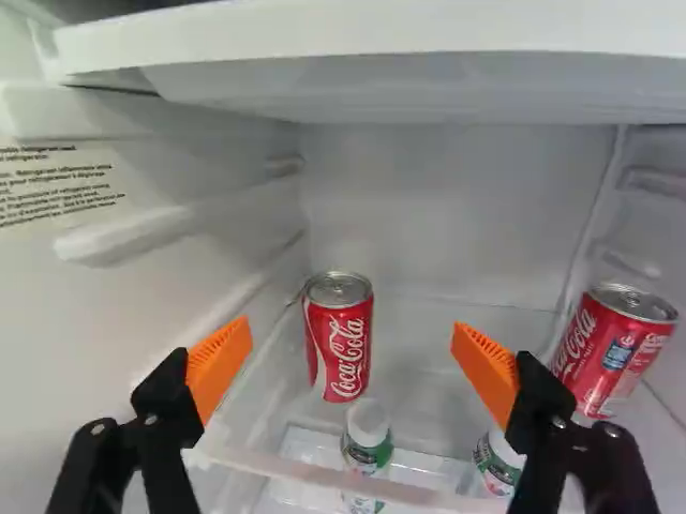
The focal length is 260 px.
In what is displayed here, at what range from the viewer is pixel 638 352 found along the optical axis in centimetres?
17.7

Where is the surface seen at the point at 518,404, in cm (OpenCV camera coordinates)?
(7.2, 5.9, 11.2)

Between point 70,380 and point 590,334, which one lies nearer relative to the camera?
point 70,380

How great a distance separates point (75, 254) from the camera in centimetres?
13.3

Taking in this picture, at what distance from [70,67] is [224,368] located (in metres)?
0.175

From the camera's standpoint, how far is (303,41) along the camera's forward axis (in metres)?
0.118

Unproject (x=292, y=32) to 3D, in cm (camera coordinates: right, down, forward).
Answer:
(-2.8, -11.0, 11.8)

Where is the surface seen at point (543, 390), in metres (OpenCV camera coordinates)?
(0.080, 0.051, 0.107)

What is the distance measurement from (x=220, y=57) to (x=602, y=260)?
419 mm

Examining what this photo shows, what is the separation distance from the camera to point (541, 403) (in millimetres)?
111

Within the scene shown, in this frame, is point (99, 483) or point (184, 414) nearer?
point (99, 483)

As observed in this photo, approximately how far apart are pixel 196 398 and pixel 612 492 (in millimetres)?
163

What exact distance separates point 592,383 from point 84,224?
35.9 centimetres

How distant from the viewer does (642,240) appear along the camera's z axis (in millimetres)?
261

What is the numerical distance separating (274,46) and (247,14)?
20 millimetres

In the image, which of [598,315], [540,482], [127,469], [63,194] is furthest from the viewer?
[598,315]

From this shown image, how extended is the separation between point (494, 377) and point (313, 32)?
188 mm

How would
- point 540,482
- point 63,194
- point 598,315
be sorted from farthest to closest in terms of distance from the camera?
point 598,315, point 63,194, point 540,482

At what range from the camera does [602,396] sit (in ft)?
0.648

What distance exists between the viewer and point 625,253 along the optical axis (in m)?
0.278

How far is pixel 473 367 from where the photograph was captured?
15.4 centimetres

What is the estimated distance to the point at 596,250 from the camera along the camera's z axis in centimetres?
31.5

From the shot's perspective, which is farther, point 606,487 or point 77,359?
point 77,359
